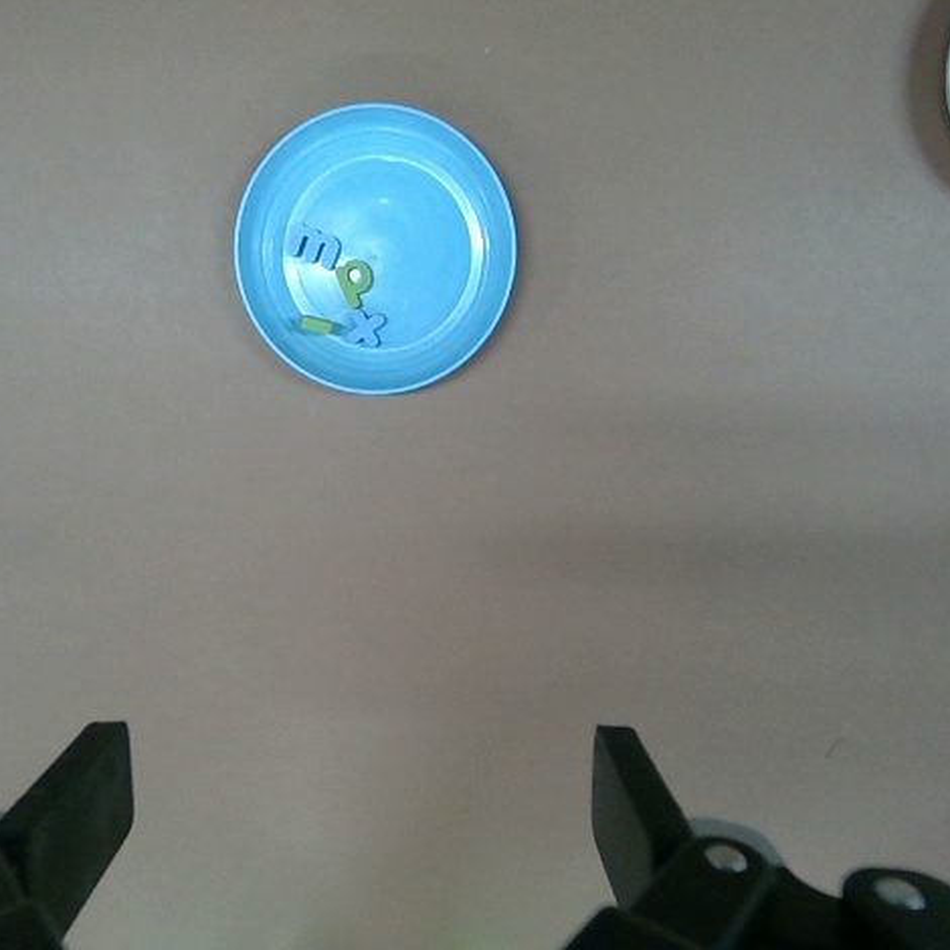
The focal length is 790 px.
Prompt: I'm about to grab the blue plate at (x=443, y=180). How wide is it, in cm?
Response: I'd put it at 19.9 centimetres.

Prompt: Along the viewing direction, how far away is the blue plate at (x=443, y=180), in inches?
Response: Looks like 21.7 inches.

